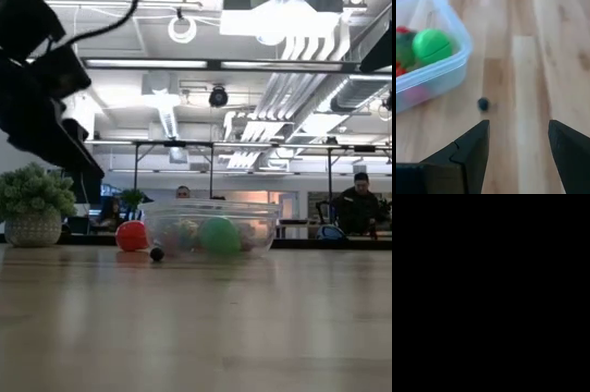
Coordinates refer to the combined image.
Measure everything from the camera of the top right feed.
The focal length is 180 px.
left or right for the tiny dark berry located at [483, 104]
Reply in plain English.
The lateral correction needed for the tiny dark berry located at [483, 104] is to the left.
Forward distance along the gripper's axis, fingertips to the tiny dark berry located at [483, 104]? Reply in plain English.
The tiny dark berry located at [483, 104] lies ahead of the gripper tips, along the gripper axis, by 3.9 in.
